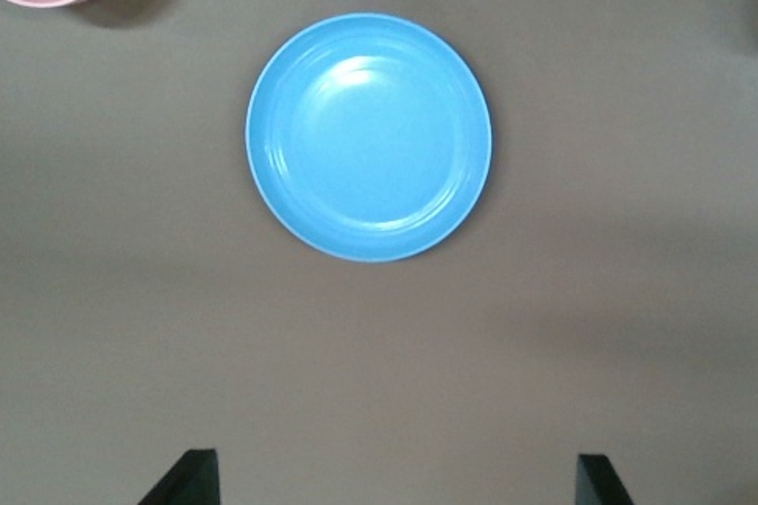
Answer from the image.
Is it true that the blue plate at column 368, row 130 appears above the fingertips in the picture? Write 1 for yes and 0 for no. 1.
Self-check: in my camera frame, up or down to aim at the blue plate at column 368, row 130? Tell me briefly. Up, in the camera frame.
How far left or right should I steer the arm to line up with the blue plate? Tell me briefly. 4.9 cm left, more or less.
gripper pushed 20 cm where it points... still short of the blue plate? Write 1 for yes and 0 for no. 1
